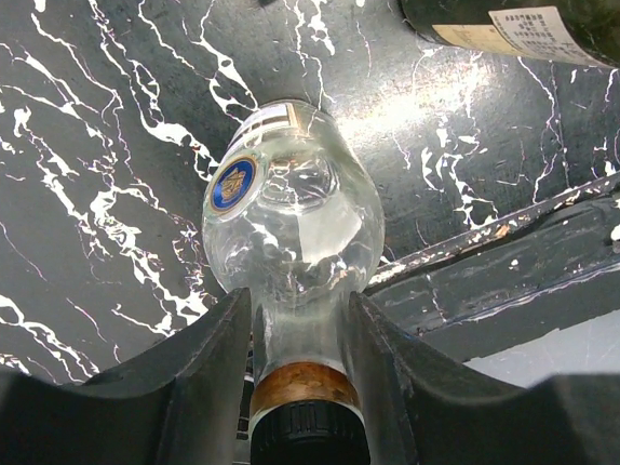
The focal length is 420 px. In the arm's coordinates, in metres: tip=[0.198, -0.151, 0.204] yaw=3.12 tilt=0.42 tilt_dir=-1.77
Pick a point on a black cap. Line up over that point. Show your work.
Black cap: at (310, 453)
Where the gripper would land: (298, 300)
Error right in the picture ≈ -0.001 m
Error up in the picture ≈ -0.009 m
Picture right, in the arm's axes = (cos(yaw), sin(yaw)) = (cos(3.12), sin(3.12)) = (-1.000, 0.022)
Picture up, in the arm's axes = (-sin(yaw), cos(yaw)) = (-0.022, -1.000)
Move = error right × picture right + error up × picture up = -0.001 × (-1.000, 0.022) + (-0.009) × (-0.022, -1.000) = (0.001, 0.009) m
New position = tip + move = (0.198, -0.151) + (0.001, 0.009) = (0.199, -0.142) m
Length of the move = √(0.001² + 0.009²) = 0.009 m
Lined up already (within 0.02 m)? 0.009 < 0.02, so yes
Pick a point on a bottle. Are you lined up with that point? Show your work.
Bottle: at (601, 26)
Where the gripper would land: (298, 300)
Error right in the picture ≈ 0.087 m
Error up in the picture ≈ 0.087 m
Picture right, in the arm's axes = (cos(yaw), sin(yaw)) = (cos(3.12), sin(3.12)) = (-1.000, 0.022)
Picture up, in the arm's axes = (-sin(yaw), cos(yaw)) = (-0.022, -1.000)
Move = error right × picture right + error up × picture up = 0.087 × (-1.000, 0.022) + 0.087 × (-0.022, -1.000) = (-0.089, -0.085) m
New position = tip + move = (0.198, -0.151) + (-0.089, -0.085) = (0.109, -0.236) m
Length of the move = √((-0.089)² + (-0.085)²) = 0.123 m
Lined up (within 0.02 m)? 0.123 ≥ 0.02, so no
